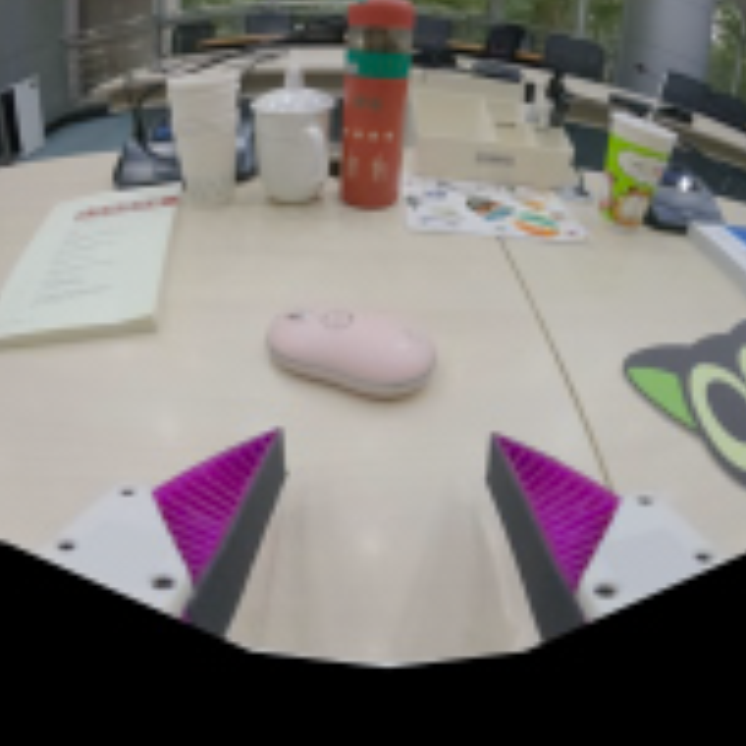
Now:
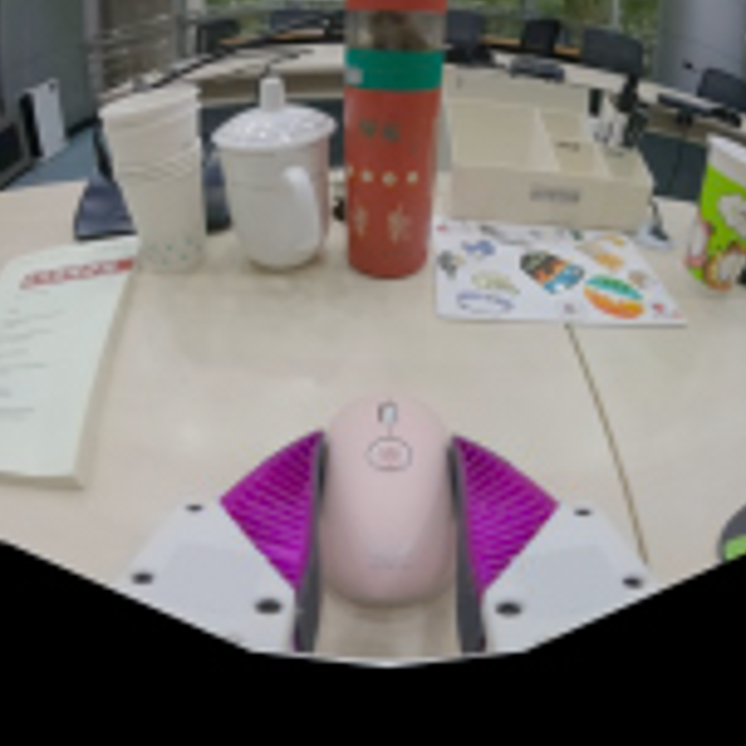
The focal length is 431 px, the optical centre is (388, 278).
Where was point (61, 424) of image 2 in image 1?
[137, 290]
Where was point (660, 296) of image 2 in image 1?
[573, 226]
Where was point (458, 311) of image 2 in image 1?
[421, 226]
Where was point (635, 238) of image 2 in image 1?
[559, 192]
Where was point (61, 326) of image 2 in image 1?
[123, 238]
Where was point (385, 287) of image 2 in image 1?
[368, 214]
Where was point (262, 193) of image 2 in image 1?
[286, 144]
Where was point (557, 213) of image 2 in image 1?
[496, 172]
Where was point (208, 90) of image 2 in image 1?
hidden
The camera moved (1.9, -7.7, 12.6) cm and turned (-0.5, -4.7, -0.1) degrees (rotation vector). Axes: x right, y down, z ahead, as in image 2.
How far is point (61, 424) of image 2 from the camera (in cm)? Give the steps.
In image 1: (137, 290)
Lens distortion: too large to triangulate
Depth by eye ≈ 17.9 cm
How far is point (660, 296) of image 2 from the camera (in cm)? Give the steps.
In image 1: (573, 226)
Lens distortion: too large to triangulate
Depth by eye ≈ 31.5 cm
